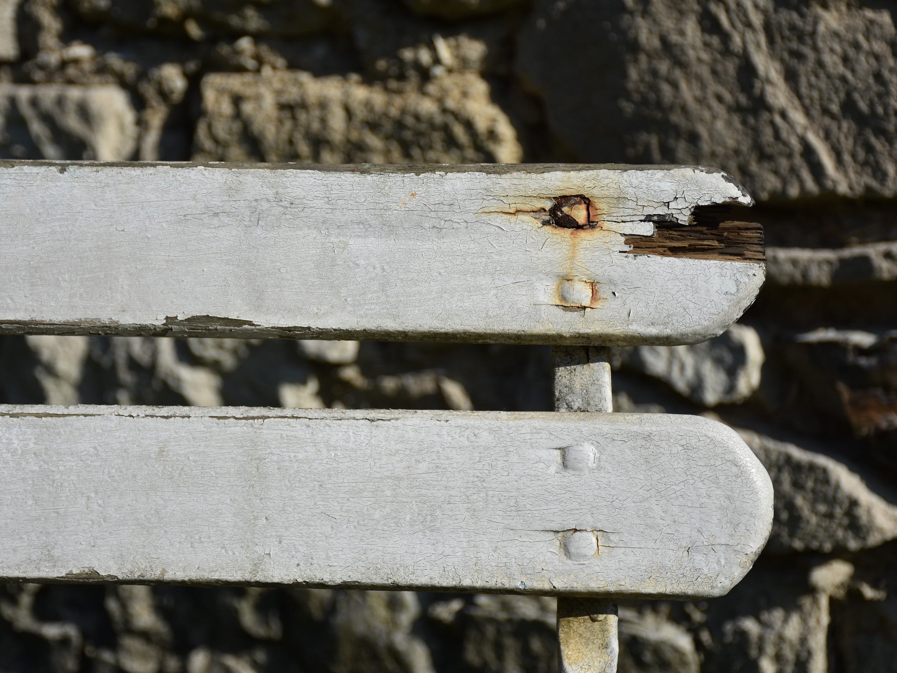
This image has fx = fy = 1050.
max dimension of the rough stone block at x=350, y=119 = 19.0 centimeters
the rough stone block at x=350, y=119 depth value = 63.7 centimeters
